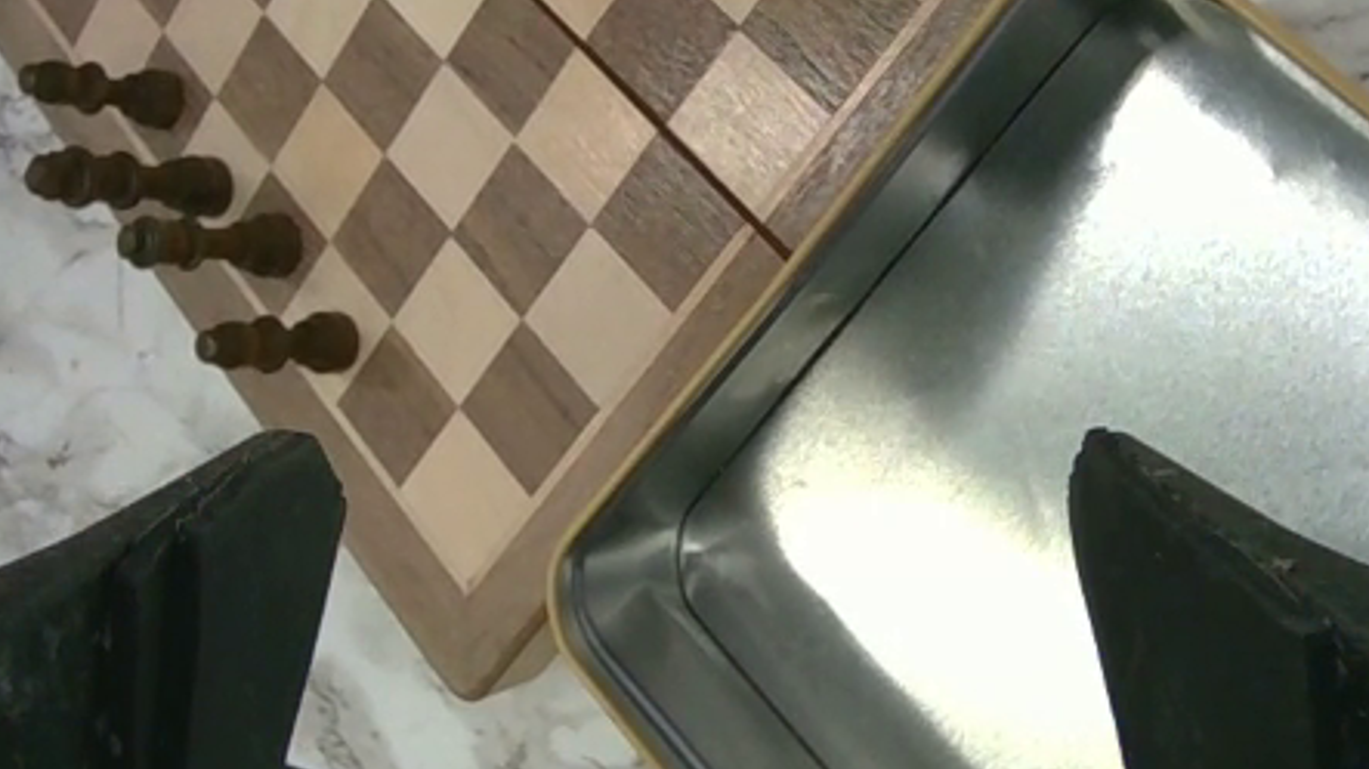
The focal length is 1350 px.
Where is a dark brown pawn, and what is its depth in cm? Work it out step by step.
Location: (149, 97)
Opposite edges: (18, 83), (184, 103)
Apparent size = √((184 − 18)² + (103 − 83)²) = 167 px
Actual size ≈ 4.3 cm
Depth = focal length × actual size / apparent size = 1350 × 4.3 / 167 = 34.8 cm
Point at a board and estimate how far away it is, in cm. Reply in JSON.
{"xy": [548, 26], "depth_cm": 31.8}
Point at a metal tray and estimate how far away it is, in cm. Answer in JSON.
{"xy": [1157, 248], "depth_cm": 27.0}
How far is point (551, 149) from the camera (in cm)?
31.8
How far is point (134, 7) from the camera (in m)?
0.394
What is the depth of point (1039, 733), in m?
0.284
